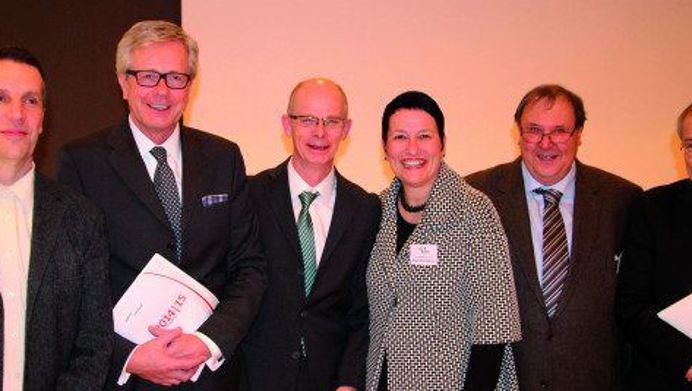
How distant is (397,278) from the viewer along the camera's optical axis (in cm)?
234

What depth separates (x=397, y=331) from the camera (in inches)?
90.8

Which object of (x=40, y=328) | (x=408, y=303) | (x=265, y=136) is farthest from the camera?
(x=265, y=136)

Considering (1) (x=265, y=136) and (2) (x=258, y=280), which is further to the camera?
(1) (x=265, y=136)

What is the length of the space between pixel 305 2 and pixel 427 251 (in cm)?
281

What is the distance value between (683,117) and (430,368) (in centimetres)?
149

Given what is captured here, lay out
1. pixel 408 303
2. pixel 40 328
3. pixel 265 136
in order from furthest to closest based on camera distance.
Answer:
pixel 265 136 > pixel 408 303 > pixel 40 328

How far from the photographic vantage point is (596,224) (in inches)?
103

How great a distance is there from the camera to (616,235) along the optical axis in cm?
264

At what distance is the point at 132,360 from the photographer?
211 centimetres

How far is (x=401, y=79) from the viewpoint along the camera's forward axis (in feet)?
15.1

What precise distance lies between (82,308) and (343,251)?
977 millimetres

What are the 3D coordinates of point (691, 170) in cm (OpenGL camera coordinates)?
(140, 10, -252)

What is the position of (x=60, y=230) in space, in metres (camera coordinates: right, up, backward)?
(-0.92, -0.11, -2.02)

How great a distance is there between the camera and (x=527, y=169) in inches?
108

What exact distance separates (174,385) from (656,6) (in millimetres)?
4518

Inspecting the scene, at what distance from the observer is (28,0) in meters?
4.40

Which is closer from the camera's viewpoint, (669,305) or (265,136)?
(669,305)

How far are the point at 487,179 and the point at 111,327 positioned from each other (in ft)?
5.50

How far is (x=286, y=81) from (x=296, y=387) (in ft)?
8.61

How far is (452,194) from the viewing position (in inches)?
93.4

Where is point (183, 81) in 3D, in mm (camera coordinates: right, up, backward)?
(-608, 427, -2360)

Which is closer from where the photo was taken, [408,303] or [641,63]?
[408,303]
